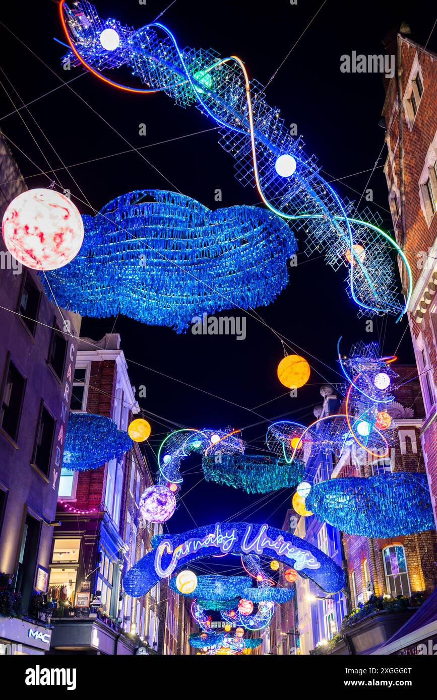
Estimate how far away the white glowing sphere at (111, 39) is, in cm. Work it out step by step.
Edge pixels: (109, 28), (109, 51)
Actual span ~ 26.9 cm
Span in pixels = 51 - 28 = 23 px
Focal length ~ 530 px
Depth = focal length * actual span / span in pixels = 530 * 26.9 / 23 = 619.9 cm
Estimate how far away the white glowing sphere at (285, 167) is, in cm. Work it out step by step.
Edge pixels: (285, 153), (285, 178)
Actual span ~ 31.0 cm
Span in pixels = 178 - 153 = 25 px
Depth = focal length * actual span / span in pixels = 530 * 31.0 / 25 = 657.2 cm
